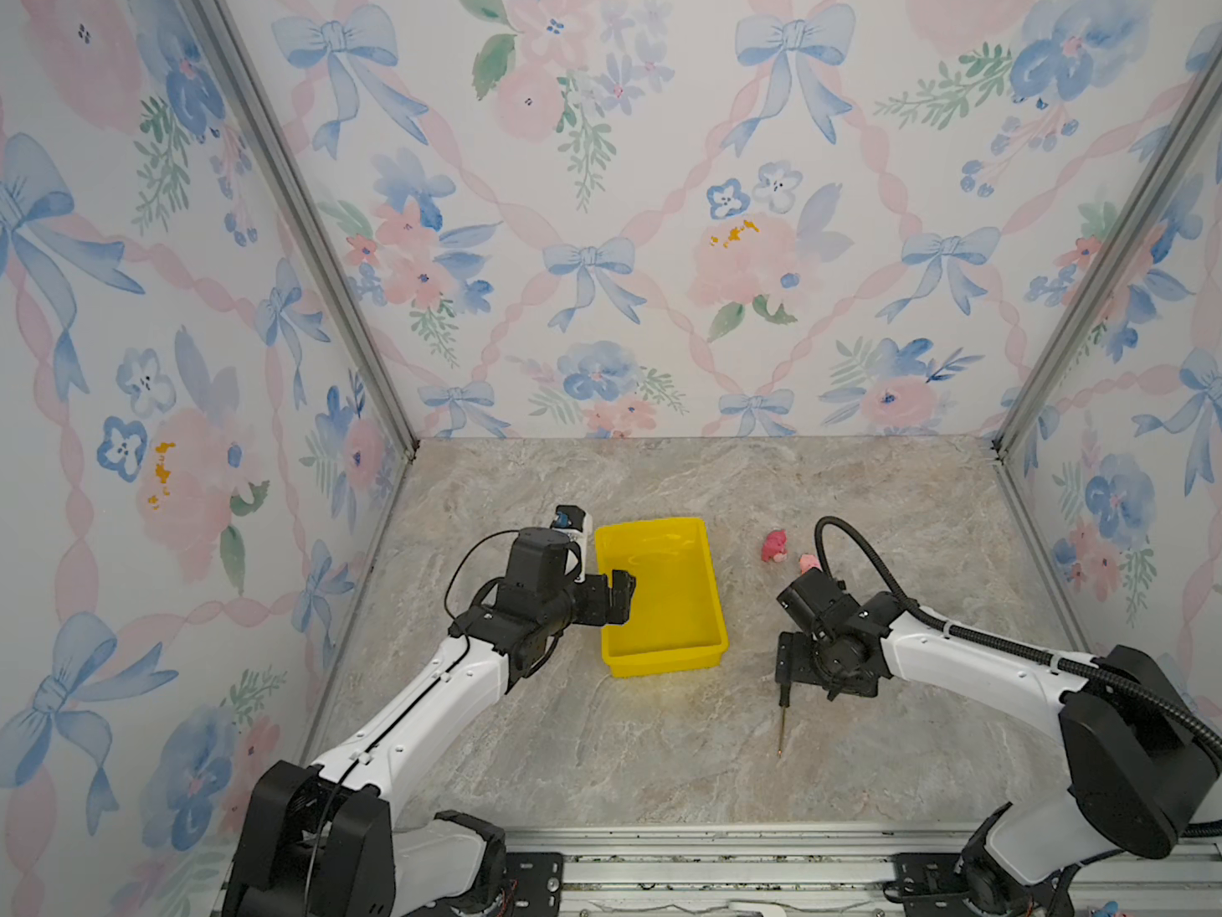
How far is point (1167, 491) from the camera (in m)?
0.87
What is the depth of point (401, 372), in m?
1.14
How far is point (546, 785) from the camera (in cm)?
83.3
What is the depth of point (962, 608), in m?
1.00
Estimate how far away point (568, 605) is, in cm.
72.5
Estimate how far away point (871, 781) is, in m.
0.84
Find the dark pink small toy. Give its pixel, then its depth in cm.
(775, 548), 103.0 cm
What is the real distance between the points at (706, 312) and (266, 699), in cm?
86.2
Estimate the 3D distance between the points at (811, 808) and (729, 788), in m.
0.11
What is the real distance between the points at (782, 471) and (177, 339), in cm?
90.6
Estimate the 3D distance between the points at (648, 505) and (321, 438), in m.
0.54
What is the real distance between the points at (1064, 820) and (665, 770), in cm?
47.3
